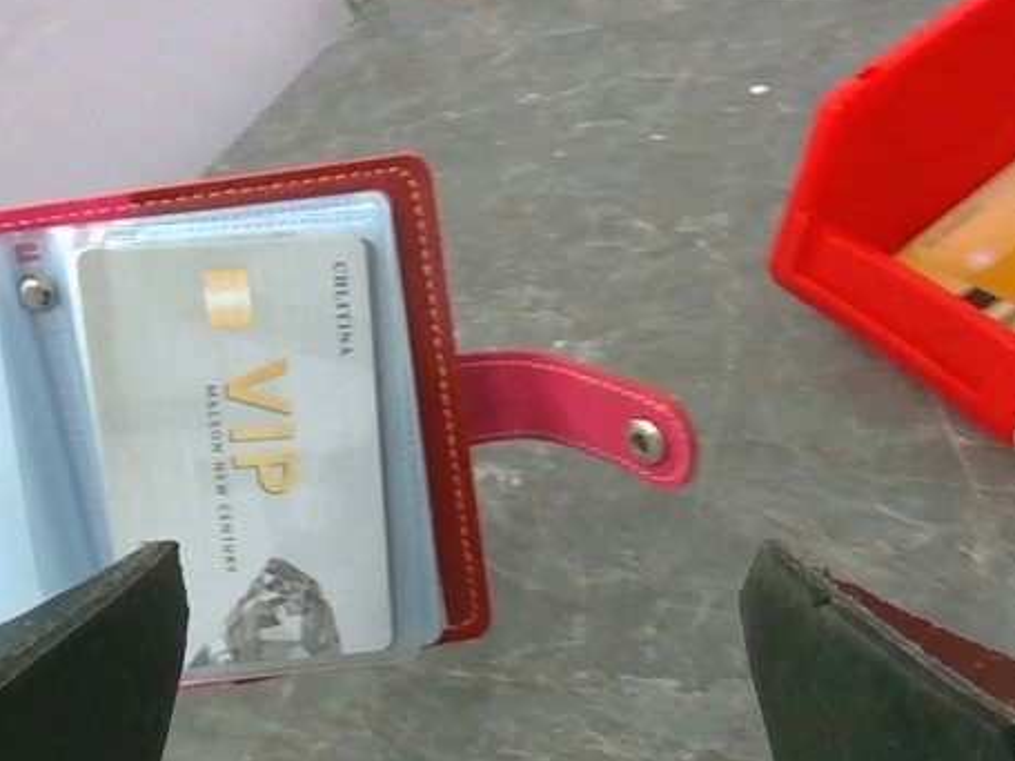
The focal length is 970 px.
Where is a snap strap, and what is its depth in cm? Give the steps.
Pixel: (573, 408)
Edge pixels: (463, 387), (697, 443)
Span in the image = √((697 - 463)² + (443 - 387)²) = 241 px
True span ≈ 5.0 cm
Distance = focal length × true span / span in the image = 970 × 5.0 / 241 = 20.1 cm
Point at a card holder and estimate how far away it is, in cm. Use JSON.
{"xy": [435, 359], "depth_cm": 19.4}
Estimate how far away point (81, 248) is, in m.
0.177
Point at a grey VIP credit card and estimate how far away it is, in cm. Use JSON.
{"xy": [257, 437], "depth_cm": 19.0}
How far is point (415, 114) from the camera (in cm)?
66.0
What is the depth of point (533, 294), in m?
0.470
